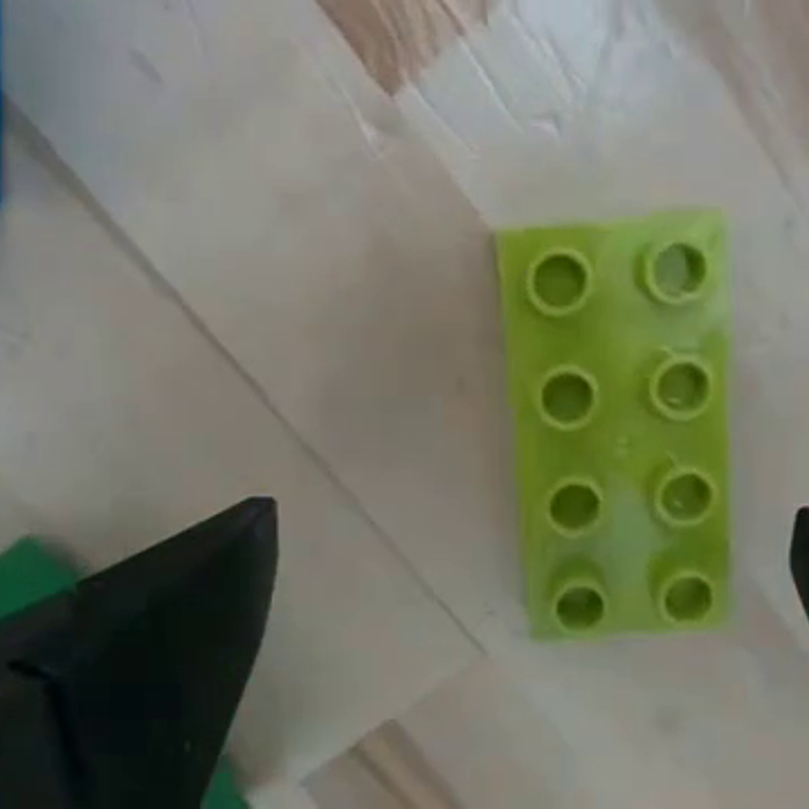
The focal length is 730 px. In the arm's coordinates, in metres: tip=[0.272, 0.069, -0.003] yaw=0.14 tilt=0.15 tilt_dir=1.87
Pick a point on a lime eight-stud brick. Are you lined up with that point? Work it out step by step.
Lime eight-stud brick: pixel (616, 421)
Where the gripper would land: (541, 530)
Offset right in the picture: about 0.011 m
Offset up in the picture: about 0.018 m
Picture right, in the arm's axes = (cos(yaw), sin(yaw)) = (cos(0.14), sin(0.14)) = (0.990, 0.140)
Picture up, in the arm's axes = (-sin(yaw), cos(yaw)) = (-0.140, 0.990)
Move = offset right * picture right + offset up * picture up = 0.011 * (0.990, 0.140) + 0.018 * (-0.140, 0.990) = (0.008, 0.019) m
Target = tip + move = (0.272, 0.069) + (0.008, 0.019) = (0.280, 0.088) m
Distance to move = sqrt(0.008^2 + 0.019^2) = 0.021 m
Lined up (within 0.02 m)? 0.021 >= 0.02, so no
